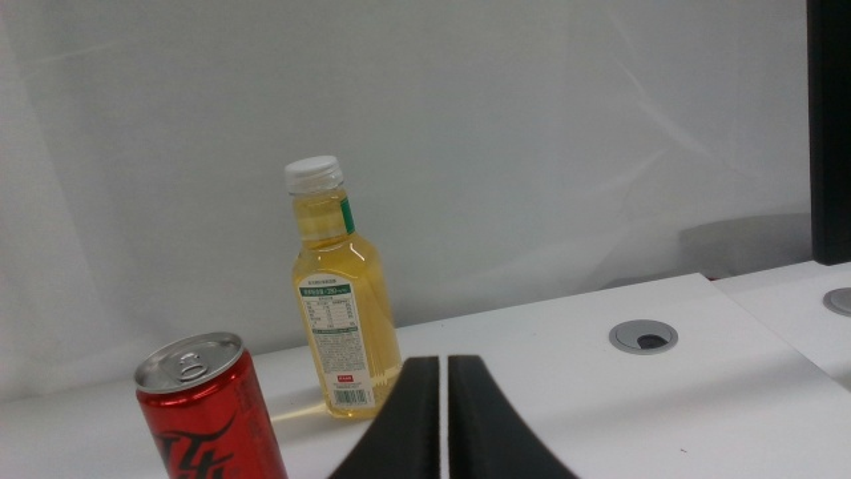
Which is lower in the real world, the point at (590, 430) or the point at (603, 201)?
the point at (590, 430)
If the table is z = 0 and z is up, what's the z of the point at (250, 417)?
0.098m
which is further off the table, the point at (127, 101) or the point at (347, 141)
the point at (127, 101)
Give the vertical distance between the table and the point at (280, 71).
0.264m
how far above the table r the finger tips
0.212m
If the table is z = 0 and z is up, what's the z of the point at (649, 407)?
0.000m
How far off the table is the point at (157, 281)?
0.092m
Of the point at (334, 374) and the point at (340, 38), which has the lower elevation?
the point at (334, 374)
